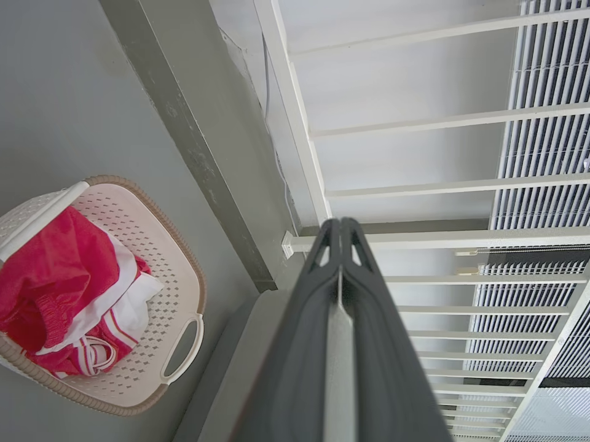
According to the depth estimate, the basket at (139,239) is 0.500m from the camera.
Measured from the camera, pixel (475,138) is 0.891m away.
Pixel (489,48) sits 0.722m from the camera.
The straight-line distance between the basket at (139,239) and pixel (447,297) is 1.170m.
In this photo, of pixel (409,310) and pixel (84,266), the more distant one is pixel (409,310).
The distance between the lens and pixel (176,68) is 0.596m.
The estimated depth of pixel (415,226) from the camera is 1.179m.
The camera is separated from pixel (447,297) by 1.207m.
